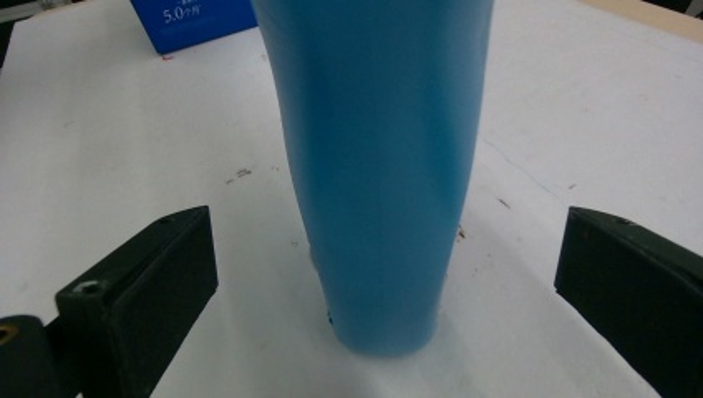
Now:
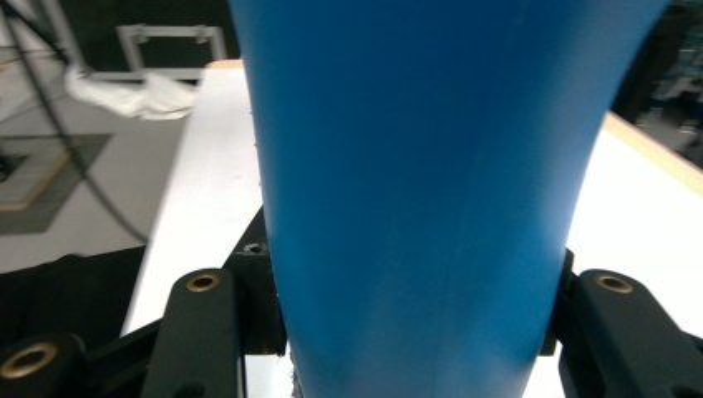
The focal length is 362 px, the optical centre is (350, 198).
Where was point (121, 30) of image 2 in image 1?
out of view
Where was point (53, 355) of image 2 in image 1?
on the gripper
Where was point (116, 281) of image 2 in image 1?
out of view
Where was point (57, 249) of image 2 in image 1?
out of view
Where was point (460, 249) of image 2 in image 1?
moved
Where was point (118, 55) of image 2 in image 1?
out of view
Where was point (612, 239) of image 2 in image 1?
[499, 63]
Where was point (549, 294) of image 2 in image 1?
on the gripper
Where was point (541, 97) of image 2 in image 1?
moved
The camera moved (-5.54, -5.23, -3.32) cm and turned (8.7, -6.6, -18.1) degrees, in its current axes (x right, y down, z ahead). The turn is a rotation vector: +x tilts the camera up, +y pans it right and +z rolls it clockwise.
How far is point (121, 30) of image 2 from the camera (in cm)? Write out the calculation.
In image 1: out of view, so can't triangulate
Depth ≈ 161.8 cm
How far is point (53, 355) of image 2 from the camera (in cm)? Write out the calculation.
In image 1: it moves with the camera, so can't triangulate
Depth ≈ 5.5 cm
